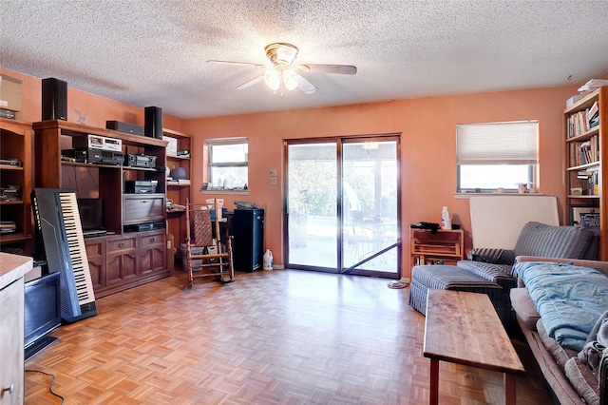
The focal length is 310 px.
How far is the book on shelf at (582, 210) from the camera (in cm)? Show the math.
Endpoints: (571, 214), (599, 212)
Real size ~ 29.9 cm
Apparent size = sqrt((599 - 571)**2 + (214 - 212)**2) = 28 px
Distance from the camera = focal length * real size / apparent size = 310 * 29.9 / 28 = 331.0 cm
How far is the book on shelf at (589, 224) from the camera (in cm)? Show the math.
Endpoints: (594, 212), (594, 234)
Real size ~ 21.9 cm
Apparent size = 234 - 212 = 22 px
Distance from the camera = focal length * real size / apparent size = 310 * 21.9 / 22 = 308.6 cm
